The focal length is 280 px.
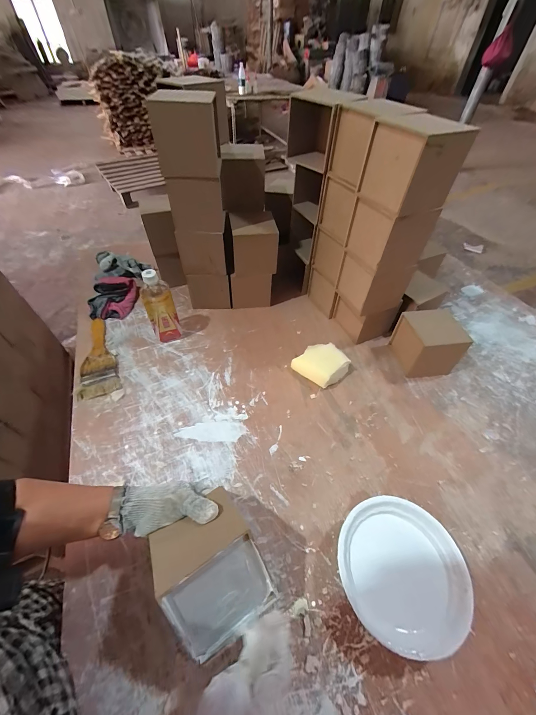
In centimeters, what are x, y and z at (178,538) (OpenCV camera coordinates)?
(-11.1, 22.6, 34.9)

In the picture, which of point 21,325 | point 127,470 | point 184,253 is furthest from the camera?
point 21,325

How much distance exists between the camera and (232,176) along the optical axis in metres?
0.672

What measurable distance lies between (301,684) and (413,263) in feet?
2.258

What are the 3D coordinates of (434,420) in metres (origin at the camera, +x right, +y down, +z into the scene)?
(0.351, 0.133, 0.591)

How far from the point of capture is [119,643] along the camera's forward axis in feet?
1.202

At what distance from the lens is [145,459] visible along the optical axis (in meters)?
0.520

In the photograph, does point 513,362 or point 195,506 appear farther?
point 513,362

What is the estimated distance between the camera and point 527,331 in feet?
2.504

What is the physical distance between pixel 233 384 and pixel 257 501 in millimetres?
248

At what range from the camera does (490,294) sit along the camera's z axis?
2.831ft

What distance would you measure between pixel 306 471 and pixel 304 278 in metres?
0.527

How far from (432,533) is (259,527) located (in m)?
0.262

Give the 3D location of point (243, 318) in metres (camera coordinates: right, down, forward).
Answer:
(-0.066, -0.106, 0.770)

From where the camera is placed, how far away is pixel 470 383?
2.143 ft

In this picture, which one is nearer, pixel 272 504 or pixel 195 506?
pixel 195 506

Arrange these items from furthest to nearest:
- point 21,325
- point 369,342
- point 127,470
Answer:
point 21,325 → point 369,342 → point 127,470

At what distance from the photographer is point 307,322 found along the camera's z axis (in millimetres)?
773

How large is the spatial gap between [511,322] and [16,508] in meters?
1.094

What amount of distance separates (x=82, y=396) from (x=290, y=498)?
0.479 meters

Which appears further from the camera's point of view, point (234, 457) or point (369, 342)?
point (369, 342)

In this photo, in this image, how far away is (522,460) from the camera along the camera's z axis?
0.537 metres

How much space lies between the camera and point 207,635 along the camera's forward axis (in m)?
0.315
